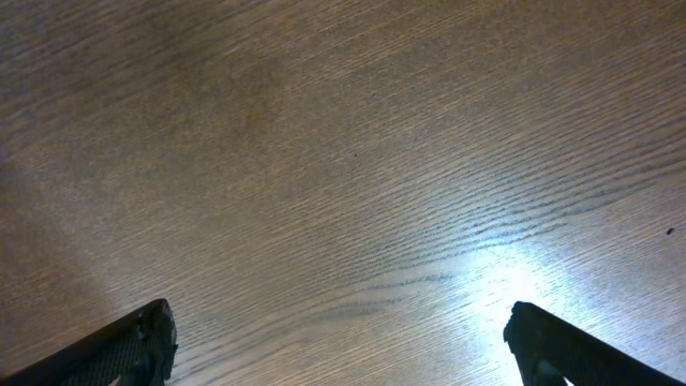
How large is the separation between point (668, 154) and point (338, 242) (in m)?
0.203

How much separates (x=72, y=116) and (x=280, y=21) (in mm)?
120

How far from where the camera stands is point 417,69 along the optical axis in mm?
187

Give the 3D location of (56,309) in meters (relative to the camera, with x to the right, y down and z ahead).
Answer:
(-0.165, 0.069, 0.201)

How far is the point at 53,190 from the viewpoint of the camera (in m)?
0.187

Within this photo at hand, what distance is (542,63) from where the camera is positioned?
0.190m

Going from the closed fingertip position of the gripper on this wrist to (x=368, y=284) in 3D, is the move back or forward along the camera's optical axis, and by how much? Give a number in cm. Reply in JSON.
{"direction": "forward", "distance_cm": 11.5}

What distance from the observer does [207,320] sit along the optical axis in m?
0.208

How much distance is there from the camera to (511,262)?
0.213 metres

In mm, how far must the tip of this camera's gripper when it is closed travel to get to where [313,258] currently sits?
111

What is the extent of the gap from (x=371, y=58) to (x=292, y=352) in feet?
0.589

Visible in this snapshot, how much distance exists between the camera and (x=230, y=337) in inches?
8.31

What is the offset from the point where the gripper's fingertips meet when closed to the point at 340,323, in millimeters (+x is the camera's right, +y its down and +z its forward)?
(0, 46, 119)

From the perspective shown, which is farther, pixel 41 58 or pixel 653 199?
pixel 653 199

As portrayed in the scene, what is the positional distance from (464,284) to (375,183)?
85mm

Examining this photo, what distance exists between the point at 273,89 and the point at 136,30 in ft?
0.243

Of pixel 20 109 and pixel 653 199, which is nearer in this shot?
pixel 20 109

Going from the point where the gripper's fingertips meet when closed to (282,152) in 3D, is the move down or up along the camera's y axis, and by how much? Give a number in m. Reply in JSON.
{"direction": "up", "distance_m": 0.056}

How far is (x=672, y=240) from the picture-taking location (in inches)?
8.52

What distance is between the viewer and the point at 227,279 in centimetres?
20.4

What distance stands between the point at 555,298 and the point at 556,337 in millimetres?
175

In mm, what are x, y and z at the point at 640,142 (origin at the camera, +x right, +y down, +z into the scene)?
(177, -29, 203)

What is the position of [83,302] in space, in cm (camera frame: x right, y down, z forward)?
(-15.0, 6.5, 20.1)

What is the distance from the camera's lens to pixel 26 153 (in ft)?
0.601

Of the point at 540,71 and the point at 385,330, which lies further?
the point at 385,330
